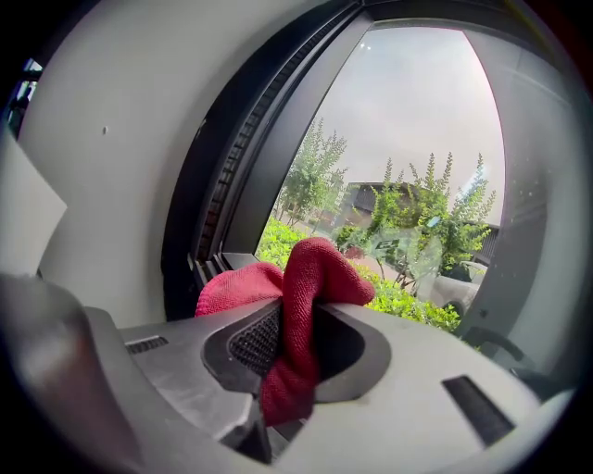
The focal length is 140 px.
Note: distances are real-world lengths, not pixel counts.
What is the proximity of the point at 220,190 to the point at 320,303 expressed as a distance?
0.150 metres

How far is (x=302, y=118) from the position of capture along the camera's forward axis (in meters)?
0.171

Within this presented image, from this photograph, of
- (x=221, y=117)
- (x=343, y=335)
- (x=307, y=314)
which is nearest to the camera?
(x=343, y=335)

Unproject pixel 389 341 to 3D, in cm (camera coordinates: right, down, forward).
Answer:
(3.6, 4.4, 4.2)

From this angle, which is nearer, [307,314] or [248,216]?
[307,314]

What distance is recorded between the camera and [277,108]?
14.1 cm

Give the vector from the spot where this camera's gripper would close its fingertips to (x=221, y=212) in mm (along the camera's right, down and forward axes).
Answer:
(-82, -76, 42)

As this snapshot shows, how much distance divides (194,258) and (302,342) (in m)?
0.149

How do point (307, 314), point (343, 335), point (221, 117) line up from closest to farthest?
point (343, 335), point (307, 314), point (221, 117)

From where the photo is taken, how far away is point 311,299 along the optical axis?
0.296 ft

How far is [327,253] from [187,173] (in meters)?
0.179

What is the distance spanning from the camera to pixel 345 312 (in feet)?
0.241

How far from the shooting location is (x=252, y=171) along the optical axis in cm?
15.7

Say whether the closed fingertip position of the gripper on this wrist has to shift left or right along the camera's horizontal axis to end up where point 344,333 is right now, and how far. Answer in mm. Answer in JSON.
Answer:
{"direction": "right", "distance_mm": 31}

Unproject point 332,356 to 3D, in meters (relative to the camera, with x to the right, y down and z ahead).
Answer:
(0.021, 0.078, 0.069)

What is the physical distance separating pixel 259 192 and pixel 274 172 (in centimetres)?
3.4

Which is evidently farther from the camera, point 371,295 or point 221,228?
point 221,228

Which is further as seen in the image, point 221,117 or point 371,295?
point 221,117

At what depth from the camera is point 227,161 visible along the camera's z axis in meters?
0.133

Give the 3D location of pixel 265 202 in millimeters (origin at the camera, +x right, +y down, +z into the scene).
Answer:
(-48, -43, 192)

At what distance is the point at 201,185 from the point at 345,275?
0.183 meters

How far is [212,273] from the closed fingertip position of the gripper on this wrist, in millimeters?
97

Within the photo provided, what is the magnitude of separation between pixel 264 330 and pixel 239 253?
141 millimetres

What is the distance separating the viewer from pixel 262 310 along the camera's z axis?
0.254 ft

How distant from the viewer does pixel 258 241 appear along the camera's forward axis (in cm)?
20.9

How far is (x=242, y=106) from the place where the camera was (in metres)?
0.134

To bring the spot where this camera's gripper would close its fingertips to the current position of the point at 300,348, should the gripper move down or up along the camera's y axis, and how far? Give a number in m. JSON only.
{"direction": "down", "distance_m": 0.023}
